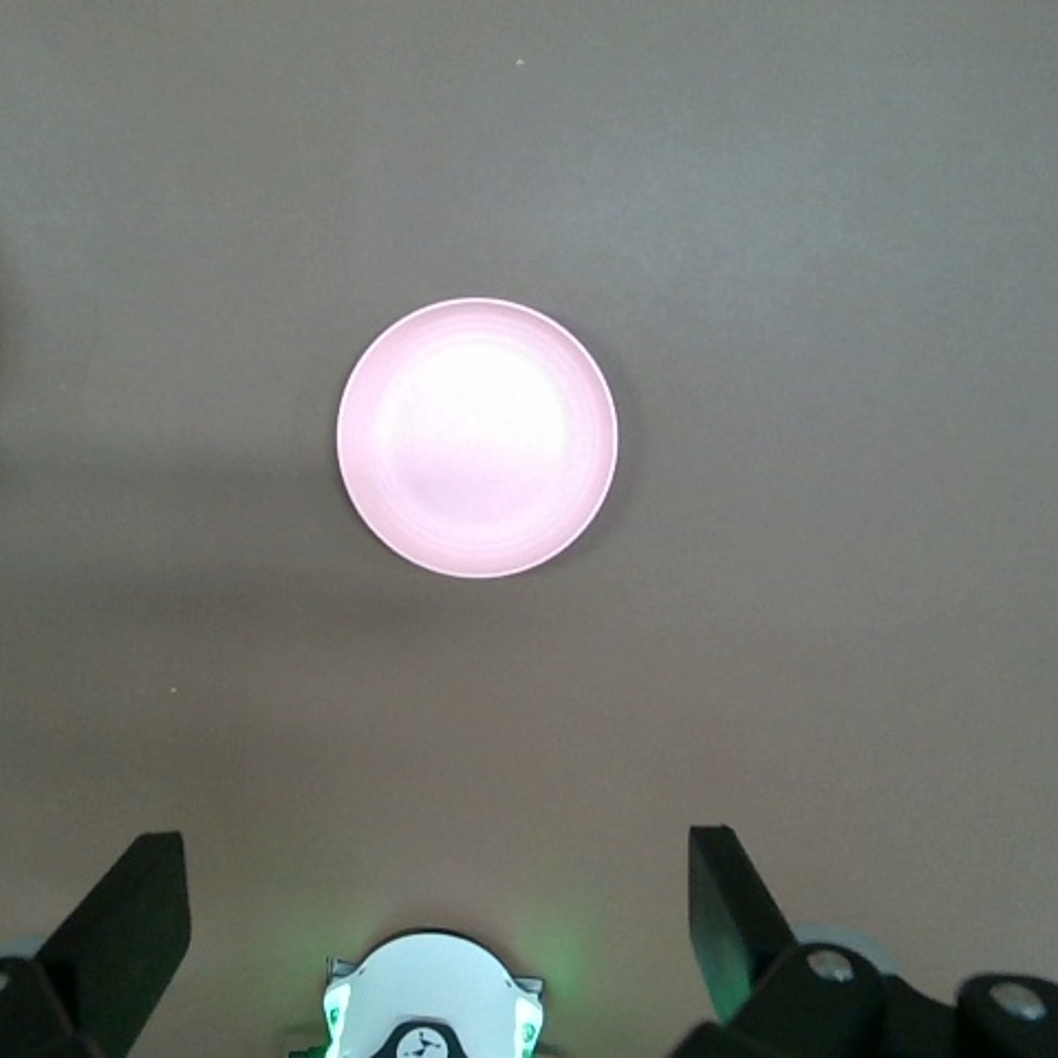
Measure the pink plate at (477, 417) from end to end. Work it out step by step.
Actual span ≈ 19.5 cm
Endpoints: (477, 298), (477, 576)
Span in pixels = 576 - 298 = 278 px
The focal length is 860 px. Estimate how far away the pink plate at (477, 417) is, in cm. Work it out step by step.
Distance = focal length × actual span / span in pixels = 860 × 19.5 / 278 = 60.3 cm
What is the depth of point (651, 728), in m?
0.663
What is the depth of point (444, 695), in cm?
66.3
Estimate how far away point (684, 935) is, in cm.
70.7
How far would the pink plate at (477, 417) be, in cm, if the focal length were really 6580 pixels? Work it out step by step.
Distance = focal length × actual span / span in pixels = 6580 × 19.5 / 278 = 461.5 cm
